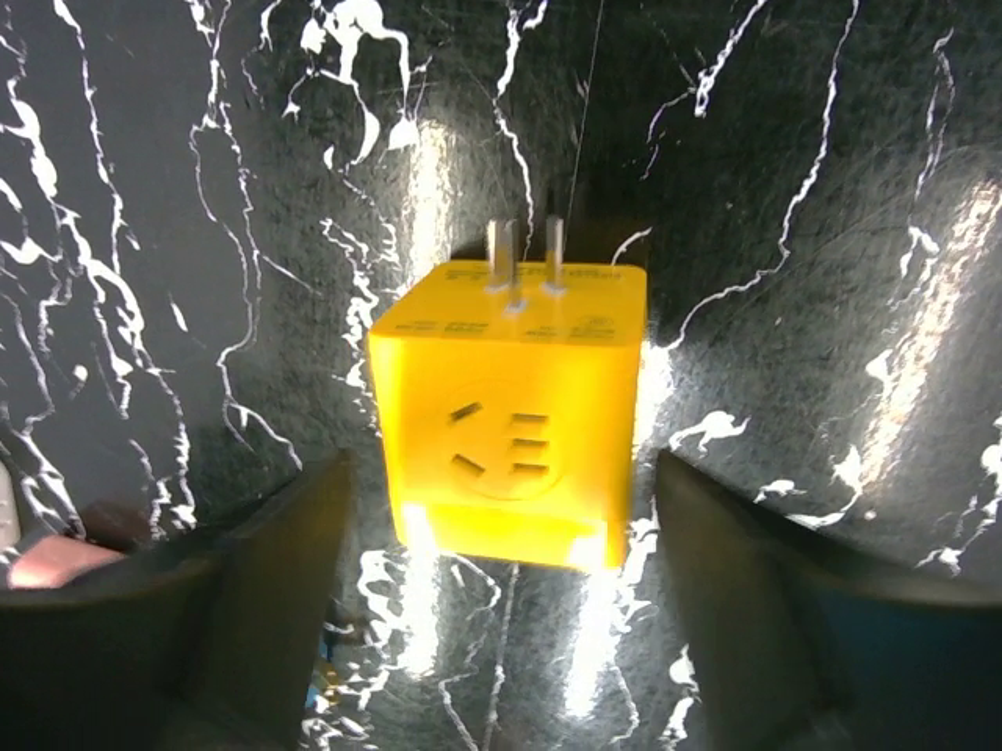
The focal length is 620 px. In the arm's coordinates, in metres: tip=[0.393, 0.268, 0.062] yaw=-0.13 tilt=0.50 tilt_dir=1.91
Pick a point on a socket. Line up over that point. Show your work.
Socket: pixel (509, 420)
Where the gripper would land: (499, 461)
Offset right in the image: about 0.006 m
Offset up in the image: about 0.018 m
Image right, in the arm's axes = (cos(yaw), sin(yaw)) = (cos(-0.13), sin(-0.13)) = (0.992, -0.130)
Image up, in the arm's axes = (-sin(yaw), cos(yaw)) = (0.130, 0.992)
Move = offset right * image right + offset up * image up = 0.006 * (0.992, -0.130) + 0.018 * (0.130, 0.992) = (0.008, 0.017) m
New position = tip + move = (0.393, 0.268) + (0.008, 0.017) = (0.401, 0.285) m
Length of the move = sqrt(0.008^2 + 0.017^2) = 0.019 m
Lined up already (within 0.02 m)? 0.019 < 0.02, so yes
